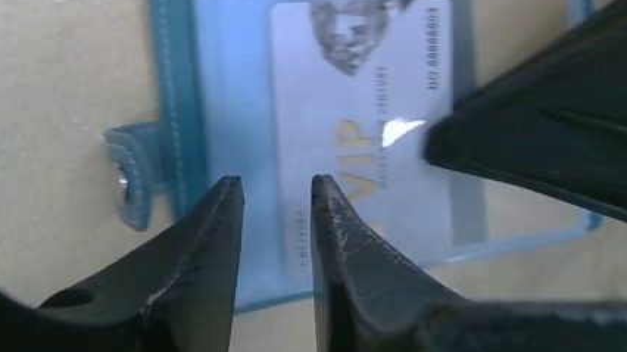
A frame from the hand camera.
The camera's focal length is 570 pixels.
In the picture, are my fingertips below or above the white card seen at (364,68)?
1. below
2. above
1. below
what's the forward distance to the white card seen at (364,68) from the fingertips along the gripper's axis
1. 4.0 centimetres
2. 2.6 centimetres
1. 4.0 centimetres
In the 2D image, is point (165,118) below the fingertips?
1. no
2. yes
1. no
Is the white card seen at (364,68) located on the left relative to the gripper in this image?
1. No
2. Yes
1. No
